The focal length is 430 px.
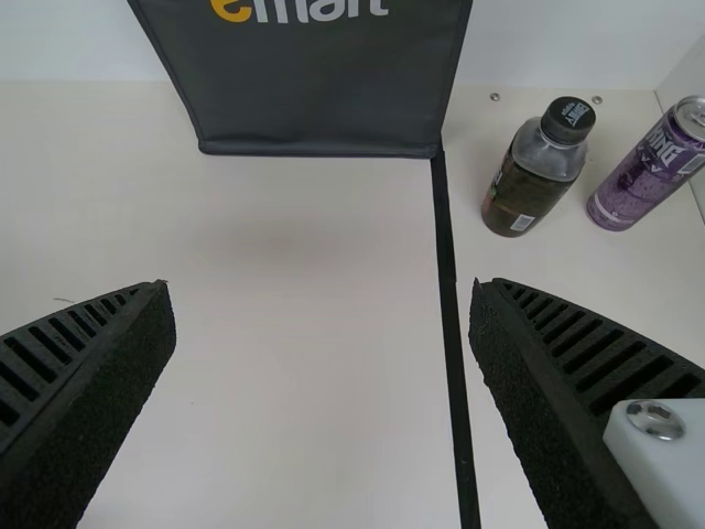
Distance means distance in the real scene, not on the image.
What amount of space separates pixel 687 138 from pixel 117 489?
0.588m

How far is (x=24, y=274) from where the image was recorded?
0.469 m

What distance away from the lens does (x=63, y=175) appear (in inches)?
20.68

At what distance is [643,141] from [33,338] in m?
0.496

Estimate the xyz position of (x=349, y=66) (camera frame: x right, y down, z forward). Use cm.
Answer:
(-0.4, -19.6, 42.7)

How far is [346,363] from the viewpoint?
433 millimetres

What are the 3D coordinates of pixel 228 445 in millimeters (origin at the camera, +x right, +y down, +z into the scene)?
(-115, 168, 398)

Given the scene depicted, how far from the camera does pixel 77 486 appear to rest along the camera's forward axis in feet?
0.235

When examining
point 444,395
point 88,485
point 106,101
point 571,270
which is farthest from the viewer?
point 106,101

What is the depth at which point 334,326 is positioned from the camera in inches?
17.66

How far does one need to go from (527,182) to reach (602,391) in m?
0.366

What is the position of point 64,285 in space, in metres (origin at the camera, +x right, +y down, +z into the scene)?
(-0.313, 0.024, 0.464)

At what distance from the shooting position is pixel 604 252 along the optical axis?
493mm

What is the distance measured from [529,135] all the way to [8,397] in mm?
410

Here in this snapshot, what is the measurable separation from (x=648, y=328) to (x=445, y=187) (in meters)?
0.268

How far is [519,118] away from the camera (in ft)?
1.900

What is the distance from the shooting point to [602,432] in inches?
2.56

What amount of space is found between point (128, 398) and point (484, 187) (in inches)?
19.68

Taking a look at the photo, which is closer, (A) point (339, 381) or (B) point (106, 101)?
(A) point (339, 381)

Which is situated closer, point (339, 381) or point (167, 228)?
point (339, 381)

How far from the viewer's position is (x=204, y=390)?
0.419 m

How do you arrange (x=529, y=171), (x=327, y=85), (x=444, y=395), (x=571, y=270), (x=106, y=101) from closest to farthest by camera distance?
(x=529, y=171) < (x=444, y=395) < (x=327, y=85) < (x=571, y=270) < (x=106, y=101)
